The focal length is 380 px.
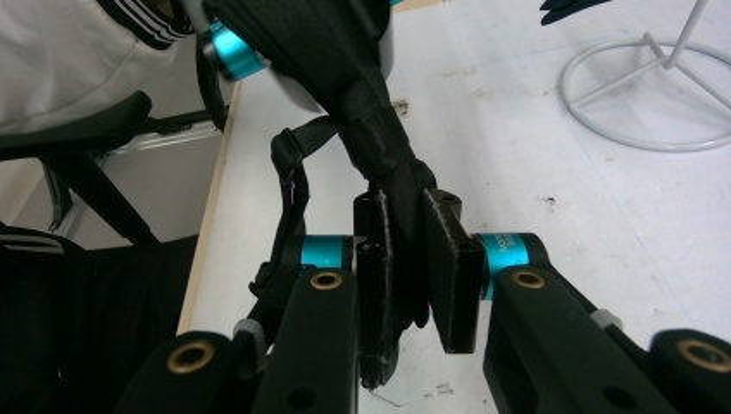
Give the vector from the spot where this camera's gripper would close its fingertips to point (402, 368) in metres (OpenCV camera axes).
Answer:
(0.012, 0.084, 0.101)

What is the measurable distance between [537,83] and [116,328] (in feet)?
1.61

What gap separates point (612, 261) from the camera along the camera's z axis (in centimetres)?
22.5

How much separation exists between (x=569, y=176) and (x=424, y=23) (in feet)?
0.84

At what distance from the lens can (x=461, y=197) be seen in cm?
27.4

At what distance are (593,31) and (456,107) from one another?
16.3 centimetres

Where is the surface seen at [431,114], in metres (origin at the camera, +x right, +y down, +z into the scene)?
(0.059, -0.083, 0.333)

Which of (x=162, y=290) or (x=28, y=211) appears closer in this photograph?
(x=162, y=290)

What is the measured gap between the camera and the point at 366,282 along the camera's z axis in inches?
3.28

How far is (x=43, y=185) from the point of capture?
128.0 cm

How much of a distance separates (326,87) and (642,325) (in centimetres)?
21.7

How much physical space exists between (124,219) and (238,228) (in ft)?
1.37

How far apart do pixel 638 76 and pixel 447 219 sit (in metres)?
0.33

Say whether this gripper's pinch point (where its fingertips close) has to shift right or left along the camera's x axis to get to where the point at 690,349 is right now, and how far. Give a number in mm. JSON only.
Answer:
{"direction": "right", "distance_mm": 38}

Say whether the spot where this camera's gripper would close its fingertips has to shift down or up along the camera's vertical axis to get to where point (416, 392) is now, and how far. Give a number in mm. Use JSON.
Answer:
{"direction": "down", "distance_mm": 93}

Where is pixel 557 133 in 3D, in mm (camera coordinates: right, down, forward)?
(151, -58, 292)

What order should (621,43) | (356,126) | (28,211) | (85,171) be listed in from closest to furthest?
(356,126)
(621,43)
(85,171)
(28,211)

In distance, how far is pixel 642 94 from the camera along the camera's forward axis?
298mm

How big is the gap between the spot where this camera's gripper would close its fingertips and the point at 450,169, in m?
0.19

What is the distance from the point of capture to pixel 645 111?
28.7 cm

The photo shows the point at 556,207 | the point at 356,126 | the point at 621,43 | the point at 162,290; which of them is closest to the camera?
the point at 356,126

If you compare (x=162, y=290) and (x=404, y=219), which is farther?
(x=162, y=290)

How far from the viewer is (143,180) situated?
1230 millimetres

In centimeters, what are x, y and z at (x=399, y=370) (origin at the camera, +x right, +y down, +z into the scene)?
(1.9, 9.3, 21.3)

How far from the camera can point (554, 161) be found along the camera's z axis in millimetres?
277

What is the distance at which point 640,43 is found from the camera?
1.084 ft

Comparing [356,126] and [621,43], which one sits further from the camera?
[621,43]
